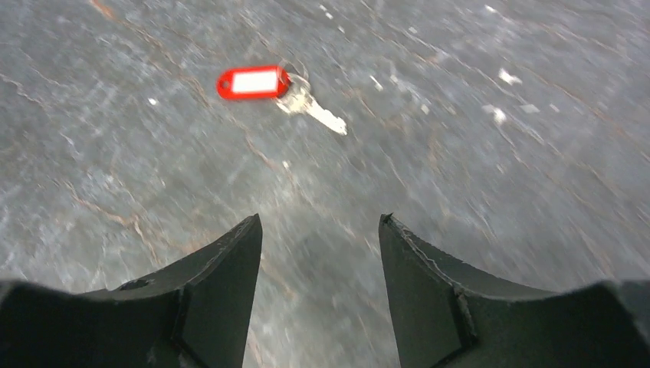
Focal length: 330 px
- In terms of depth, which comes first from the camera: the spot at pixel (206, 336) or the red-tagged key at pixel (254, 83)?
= spot at pixel (206, 336)
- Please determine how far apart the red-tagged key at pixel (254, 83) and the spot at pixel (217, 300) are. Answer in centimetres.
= 15.7
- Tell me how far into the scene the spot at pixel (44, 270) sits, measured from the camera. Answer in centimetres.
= 21.2
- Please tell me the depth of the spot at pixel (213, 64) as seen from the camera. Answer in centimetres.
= 22.3
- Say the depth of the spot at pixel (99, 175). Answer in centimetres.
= 21.9
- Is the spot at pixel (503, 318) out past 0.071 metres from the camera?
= No
